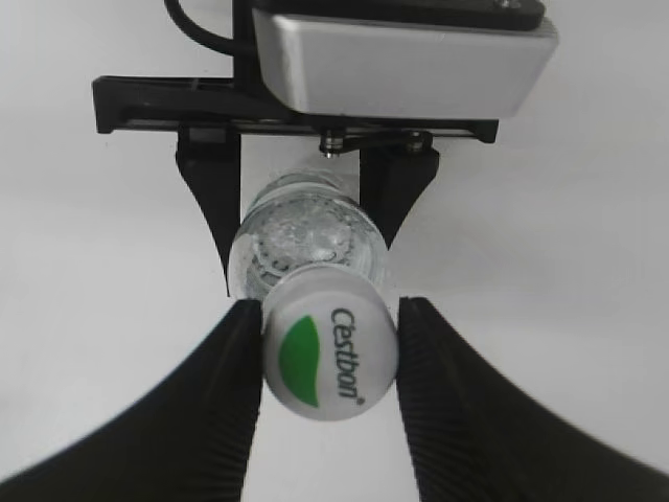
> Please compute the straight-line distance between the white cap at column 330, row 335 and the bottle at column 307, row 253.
53 mm
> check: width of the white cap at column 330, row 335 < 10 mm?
No
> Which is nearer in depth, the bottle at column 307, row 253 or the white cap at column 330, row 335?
The white cap
